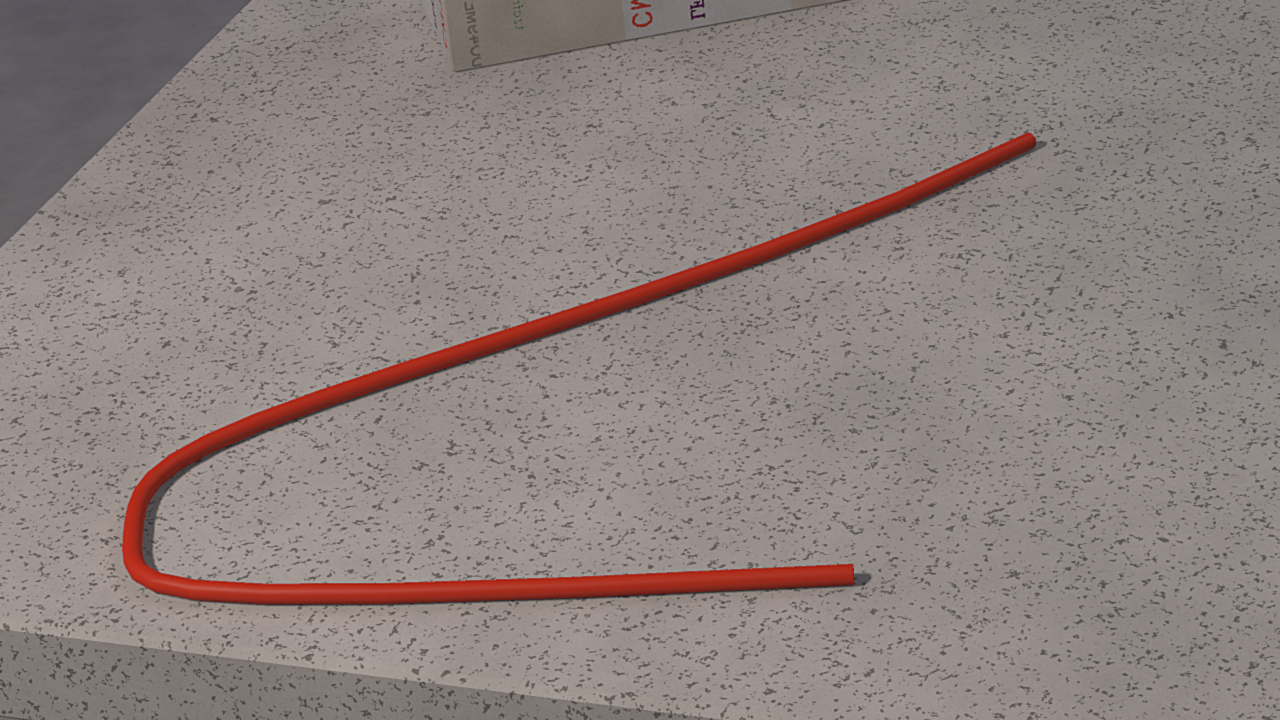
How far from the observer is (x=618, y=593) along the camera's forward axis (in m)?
0.799

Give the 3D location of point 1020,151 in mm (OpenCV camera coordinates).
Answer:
(108, -59, 977)

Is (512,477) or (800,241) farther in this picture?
(800,241)

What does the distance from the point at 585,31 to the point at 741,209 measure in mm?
126

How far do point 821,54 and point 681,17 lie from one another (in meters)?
0.050

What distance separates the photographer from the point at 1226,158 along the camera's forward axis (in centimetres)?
96.6

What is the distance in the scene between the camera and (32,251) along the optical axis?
3.228 feet

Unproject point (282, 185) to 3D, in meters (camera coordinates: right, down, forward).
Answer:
(-0.105, -0.051, 1.006)

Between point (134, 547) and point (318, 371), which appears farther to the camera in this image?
point (318, 371)

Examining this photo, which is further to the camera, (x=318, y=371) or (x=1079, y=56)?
(x=1079, y=56)

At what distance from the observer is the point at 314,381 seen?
2.963 ft

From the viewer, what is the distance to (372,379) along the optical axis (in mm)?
892

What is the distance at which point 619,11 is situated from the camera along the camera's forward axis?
106.6 cm

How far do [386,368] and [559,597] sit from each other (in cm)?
11.8

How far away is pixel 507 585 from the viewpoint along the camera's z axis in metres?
0.801

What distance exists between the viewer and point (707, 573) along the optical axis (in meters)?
0.797

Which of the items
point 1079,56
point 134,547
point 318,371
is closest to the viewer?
point 134,547

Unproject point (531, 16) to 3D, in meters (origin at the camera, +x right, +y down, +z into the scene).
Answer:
(-0.033, -0.106, 1.060)

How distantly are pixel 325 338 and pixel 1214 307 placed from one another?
0.236m

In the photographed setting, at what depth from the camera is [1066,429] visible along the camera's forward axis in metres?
0.847

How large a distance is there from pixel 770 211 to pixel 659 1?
129 mm

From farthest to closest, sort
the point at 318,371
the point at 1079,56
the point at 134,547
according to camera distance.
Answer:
the point at 1079,56
the point at 318,371
the point at 134,547

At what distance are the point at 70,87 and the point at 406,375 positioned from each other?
1930 millimetres
